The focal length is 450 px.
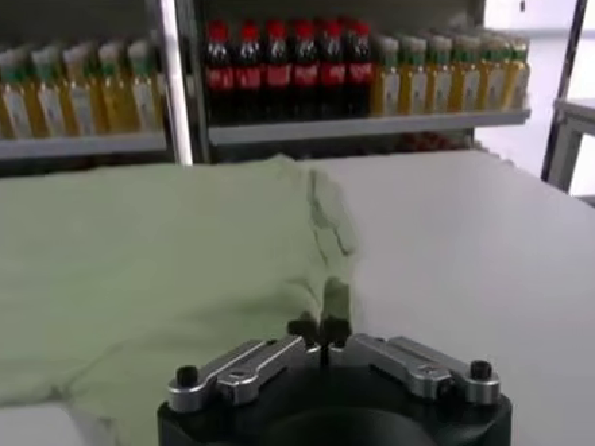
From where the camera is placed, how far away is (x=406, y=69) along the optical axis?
1.147m

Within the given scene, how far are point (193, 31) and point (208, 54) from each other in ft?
0.220

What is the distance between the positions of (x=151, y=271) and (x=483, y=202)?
360mm

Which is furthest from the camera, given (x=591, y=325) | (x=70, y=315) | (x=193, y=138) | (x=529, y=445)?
(x=193, y=138)

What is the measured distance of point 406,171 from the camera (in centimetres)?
59.9

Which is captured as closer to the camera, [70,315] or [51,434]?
[51,434]

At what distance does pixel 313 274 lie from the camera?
37.3 centimetres

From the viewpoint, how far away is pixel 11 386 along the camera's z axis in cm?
27.2

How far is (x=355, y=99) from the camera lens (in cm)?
116.9

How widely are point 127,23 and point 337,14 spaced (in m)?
0.629

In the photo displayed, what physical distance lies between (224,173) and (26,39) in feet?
3.493

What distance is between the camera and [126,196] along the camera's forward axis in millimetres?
541

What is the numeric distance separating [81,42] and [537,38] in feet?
5.241

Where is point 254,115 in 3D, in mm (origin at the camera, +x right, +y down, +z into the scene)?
(-110, -275, 1152)

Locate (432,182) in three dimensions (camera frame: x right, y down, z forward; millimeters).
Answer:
(170, -51, 560)

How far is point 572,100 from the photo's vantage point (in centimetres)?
103.5

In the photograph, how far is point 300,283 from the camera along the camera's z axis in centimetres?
35.4

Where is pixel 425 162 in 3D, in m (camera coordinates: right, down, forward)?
(0.182, -0.086, 0.631)

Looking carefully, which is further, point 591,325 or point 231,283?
point 231,283

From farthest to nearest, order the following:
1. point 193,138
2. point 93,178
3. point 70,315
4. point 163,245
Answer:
point 193,138 > point 93,178 > point 163,245 > point 70,315

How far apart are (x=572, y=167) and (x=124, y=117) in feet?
3.663

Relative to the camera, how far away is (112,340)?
0.308m

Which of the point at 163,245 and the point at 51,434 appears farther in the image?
the point at 163,245
